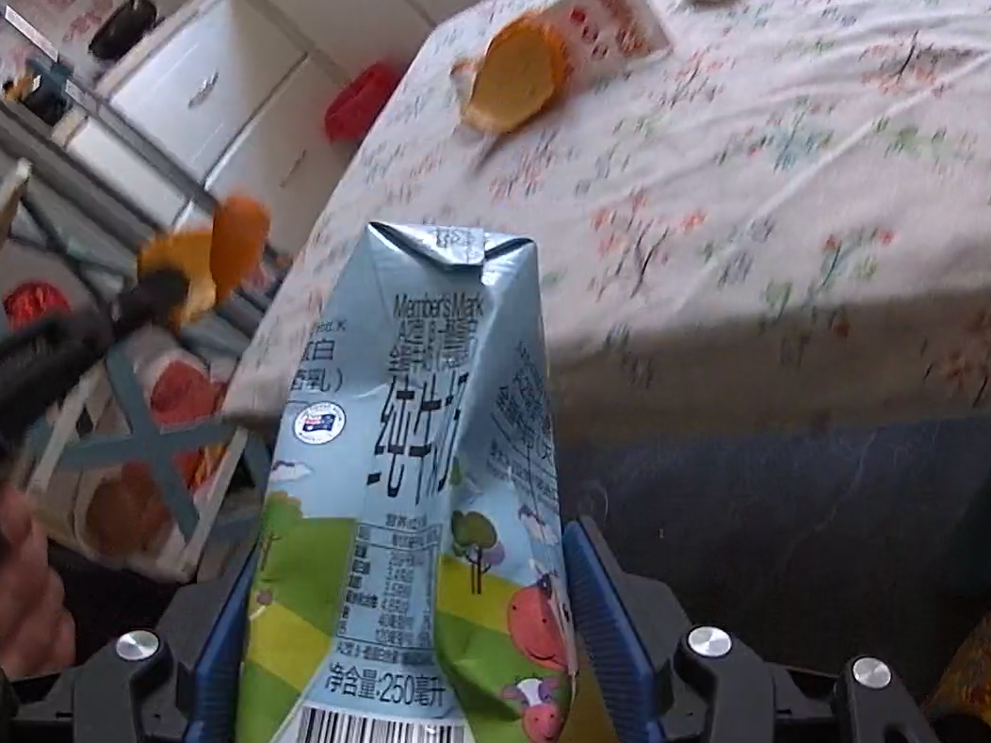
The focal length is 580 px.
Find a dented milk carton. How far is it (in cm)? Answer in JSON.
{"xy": [413, 511], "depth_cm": 9.9}
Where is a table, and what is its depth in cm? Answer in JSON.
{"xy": [846, 210], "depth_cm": 14.1}
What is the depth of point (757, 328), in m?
0.15
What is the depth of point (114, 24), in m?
1.29
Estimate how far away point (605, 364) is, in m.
0.19
